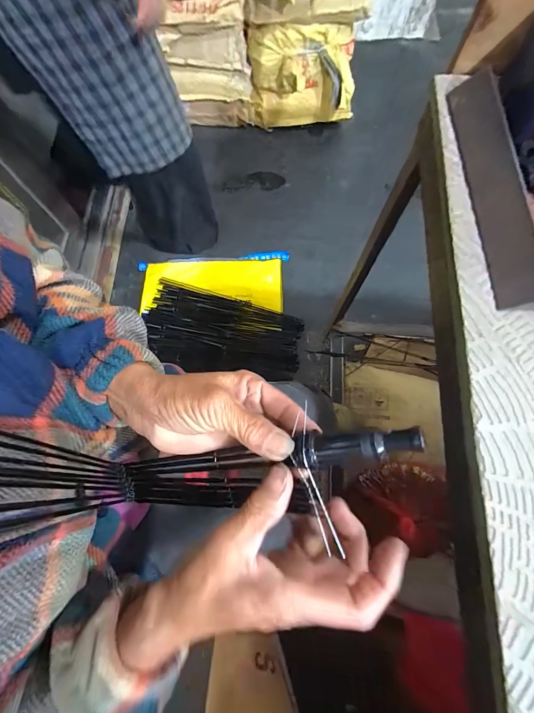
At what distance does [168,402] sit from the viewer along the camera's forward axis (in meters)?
0.199

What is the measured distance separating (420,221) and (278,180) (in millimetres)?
651

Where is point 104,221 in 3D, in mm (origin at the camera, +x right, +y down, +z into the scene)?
(-636, -524, 1208)

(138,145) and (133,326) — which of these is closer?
(133,326)

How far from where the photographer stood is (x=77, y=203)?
3.766 feet

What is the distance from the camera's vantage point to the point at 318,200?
1331mm

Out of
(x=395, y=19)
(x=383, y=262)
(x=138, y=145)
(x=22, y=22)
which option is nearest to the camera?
(x=22, y=22)

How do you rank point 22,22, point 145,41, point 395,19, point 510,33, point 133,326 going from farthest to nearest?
point 395,19
point 145,41
point 22,22
point 510,33
point 133,326

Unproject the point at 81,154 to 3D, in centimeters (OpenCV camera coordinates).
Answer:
(-61.3, -66.3, 102.4)

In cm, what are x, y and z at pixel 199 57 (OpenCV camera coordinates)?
(-25.8, -111.9, 119.1)

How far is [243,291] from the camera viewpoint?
1.137m

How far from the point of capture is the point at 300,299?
3.850ft

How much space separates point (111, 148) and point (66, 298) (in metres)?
0.662

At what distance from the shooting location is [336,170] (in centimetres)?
136.7

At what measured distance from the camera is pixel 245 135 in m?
1.442

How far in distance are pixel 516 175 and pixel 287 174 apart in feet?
4.277

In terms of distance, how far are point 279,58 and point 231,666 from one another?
5.952ft

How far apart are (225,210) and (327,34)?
0.704 metres

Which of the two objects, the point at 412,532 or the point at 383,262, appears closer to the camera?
the point at 412,532

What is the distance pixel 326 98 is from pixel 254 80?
297mm

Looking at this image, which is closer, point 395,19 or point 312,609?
point 312,609

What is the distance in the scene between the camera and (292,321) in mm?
1099

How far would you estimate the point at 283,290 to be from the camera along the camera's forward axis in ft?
3.770
